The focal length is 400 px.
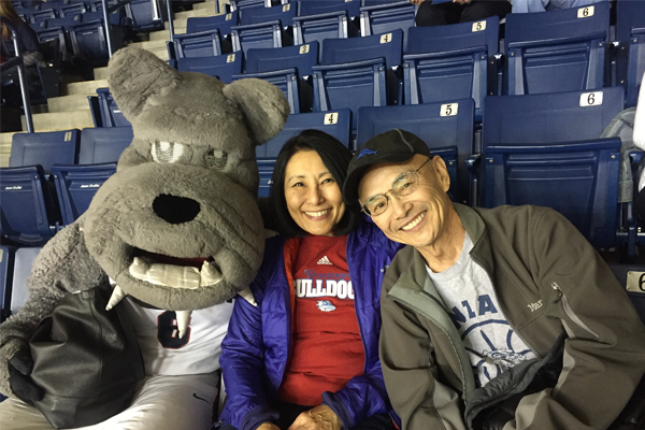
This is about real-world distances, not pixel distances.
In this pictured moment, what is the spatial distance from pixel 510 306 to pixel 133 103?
1.30m

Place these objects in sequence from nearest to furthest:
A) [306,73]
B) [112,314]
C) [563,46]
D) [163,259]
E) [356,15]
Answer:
1. [163,259]
2. [112,314]
3. [563,46]
4. [306,73]
5. [356,15]

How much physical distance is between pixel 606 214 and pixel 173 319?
6.46 ft

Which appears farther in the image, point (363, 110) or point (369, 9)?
point (369, 9)

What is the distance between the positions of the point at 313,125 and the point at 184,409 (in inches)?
82.5

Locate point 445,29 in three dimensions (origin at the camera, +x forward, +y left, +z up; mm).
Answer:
(3482, -1059, 1595)

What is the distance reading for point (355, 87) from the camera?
338 cm

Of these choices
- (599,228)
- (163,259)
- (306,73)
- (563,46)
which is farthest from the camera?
(306,73)

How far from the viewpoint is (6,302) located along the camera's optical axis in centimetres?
216

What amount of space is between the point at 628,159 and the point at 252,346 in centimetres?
184

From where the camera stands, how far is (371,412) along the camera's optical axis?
130 cm

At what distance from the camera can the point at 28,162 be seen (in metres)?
3.76

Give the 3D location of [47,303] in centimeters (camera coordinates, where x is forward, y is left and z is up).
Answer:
(144, 98, -32)

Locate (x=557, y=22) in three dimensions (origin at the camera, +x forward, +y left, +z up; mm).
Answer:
(3148, -1827, 1500)

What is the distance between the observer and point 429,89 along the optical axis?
3197 mm

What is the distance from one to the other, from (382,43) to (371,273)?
2.87 meters

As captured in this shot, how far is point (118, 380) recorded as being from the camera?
4.35ft

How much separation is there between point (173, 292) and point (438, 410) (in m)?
0.80

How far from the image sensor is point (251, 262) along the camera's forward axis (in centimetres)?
112

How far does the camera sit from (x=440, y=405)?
1.15 meters

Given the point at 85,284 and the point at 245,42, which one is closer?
the point at 85,284

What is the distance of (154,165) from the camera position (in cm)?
115

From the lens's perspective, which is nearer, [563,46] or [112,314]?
[112,314]
